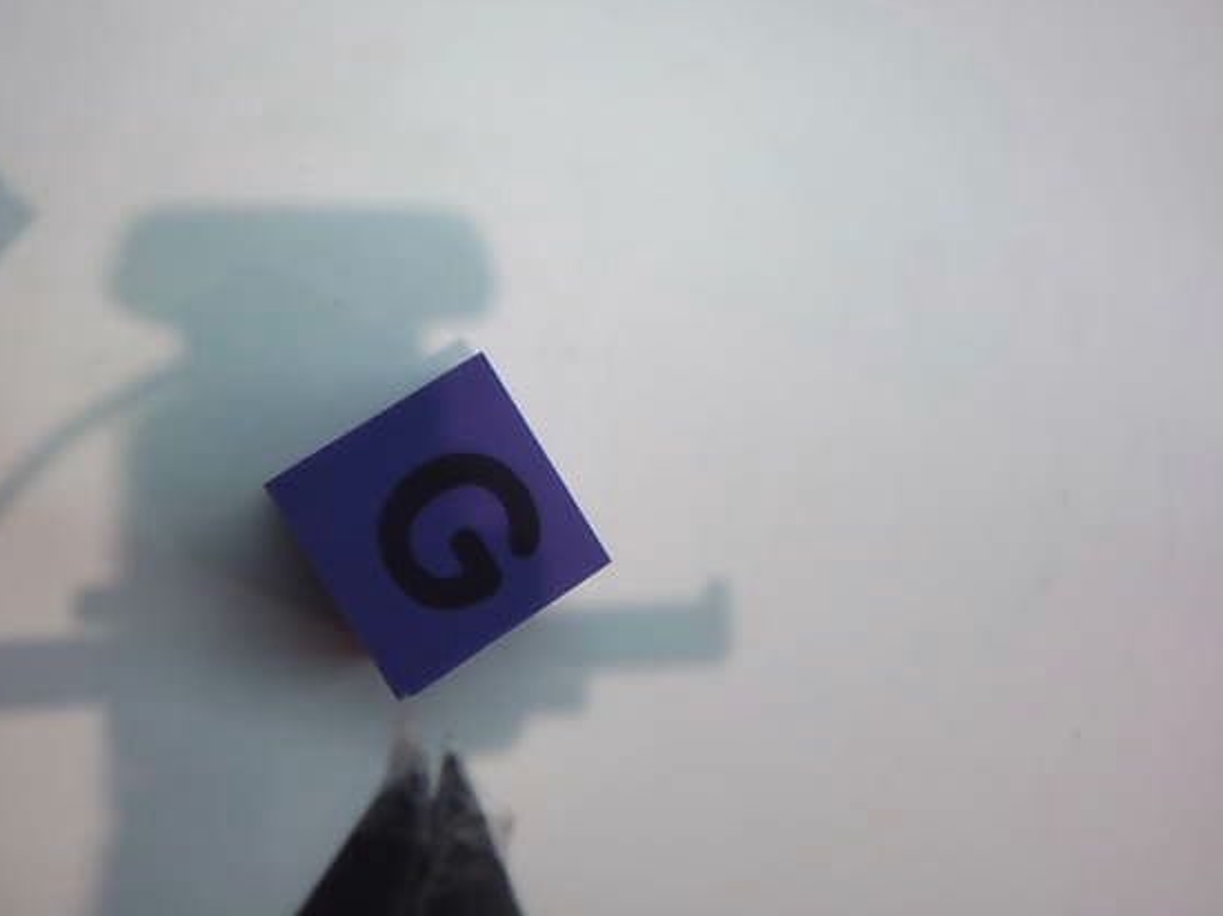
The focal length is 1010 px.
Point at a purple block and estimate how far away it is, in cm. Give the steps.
Position in the image: (434, 516)
Edges: (333, 592), (549, 459)
Size in the image = √((549 − 333)² + (592 − 459)²) = 254 px
True size ≈ 5.0 cm
Depth = focal length × true size / size in the image = 1010 × 5.0 / 254 = 19.9 cm
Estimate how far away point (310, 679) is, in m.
0.242
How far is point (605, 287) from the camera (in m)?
0.261
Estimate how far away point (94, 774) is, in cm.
23.2
